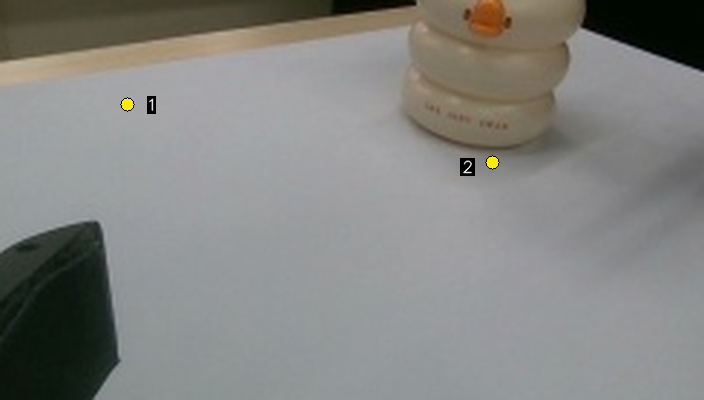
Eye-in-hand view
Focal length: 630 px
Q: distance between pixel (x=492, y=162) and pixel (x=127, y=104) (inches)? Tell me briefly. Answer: distance from pixel (x=492, y=162) to pixel (x=127, y=104) is roughly 9.0 in
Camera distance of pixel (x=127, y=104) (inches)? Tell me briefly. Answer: The camera's distance to pixel (x=127, y=104) comes out to 15.4 in.
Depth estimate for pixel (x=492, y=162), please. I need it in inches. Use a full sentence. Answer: In this image, the depth of pixel (x=492, y=162) is roughly 15.0 in.
